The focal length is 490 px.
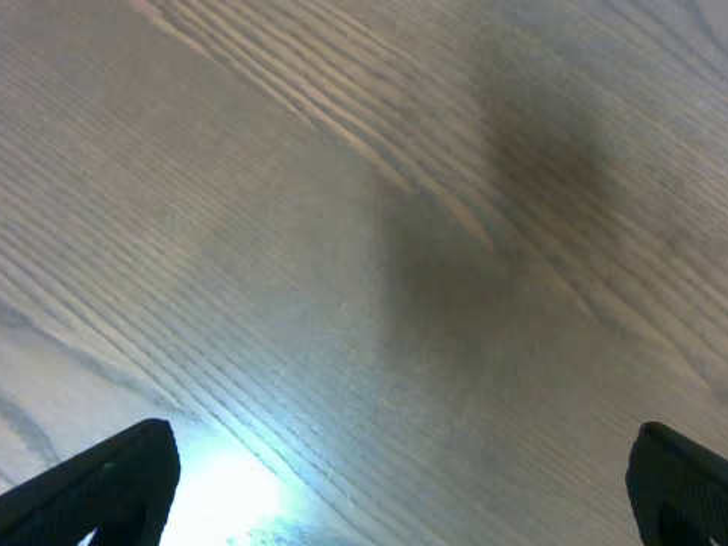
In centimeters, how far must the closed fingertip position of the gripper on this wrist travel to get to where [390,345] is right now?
19.7

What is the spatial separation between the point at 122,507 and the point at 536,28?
0.361 m

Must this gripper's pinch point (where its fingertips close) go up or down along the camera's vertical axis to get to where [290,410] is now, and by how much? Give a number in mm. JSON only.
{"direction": "down", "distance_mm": 45}

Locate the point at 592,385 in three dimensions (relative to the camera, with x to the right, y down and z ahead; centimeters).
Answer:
(13.8, 6.8, 28.7)

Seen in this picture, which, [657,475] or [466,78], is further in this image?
[466,78]

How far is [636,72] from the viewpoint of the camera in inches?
12.83

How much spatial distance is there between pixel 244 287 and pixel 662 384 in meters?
0.260

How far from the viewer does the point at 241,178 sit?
31.0 cm

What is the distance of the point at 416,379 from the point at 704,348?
18.3cm

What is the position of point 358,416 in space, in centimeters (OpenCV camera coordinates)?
(-0.3, 8.2, 28.4)

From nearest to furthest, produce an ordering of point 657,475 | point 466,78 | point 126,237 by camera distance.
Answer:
point 657,475
point 126,237
point 466,78

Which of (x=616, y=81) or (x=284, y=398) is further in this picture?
(x=616, y=81)

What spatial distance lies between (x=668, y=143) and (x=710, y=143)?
3.1 cm

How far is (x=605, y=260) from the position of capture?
30.1 cm

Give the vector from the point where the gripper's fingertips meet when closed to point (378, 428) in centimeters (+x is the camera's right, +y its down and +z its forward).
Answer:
(0.3, 5.6, 18.8)

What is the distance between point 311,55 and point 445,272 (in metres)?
0.167

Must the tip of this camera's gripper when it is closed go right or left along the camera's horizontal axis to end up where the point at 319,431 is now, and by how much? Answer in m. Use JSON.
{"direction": "left", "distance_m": 0.031}

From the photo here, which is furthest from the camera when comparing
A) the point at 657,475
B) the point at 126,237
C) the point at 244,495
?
the point at 126,237

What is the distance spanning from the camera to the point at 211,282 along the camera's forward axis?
298mm

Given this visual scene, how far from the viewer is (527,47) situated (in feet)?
1.077

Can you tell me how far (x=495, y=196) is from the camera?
30.8 cm

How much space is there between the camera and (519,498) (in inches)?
10.87

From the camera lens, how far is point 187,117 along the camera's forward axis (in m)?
0.317

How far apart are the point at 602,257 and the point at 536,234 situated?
0.045 meters

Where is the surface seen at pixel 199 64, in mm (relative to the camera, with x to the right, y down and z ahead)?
(-105, -134, 324)

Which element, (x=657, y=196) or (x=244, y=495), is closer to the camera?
(x=244, y=495)

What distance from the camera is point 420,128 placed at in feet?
1.039
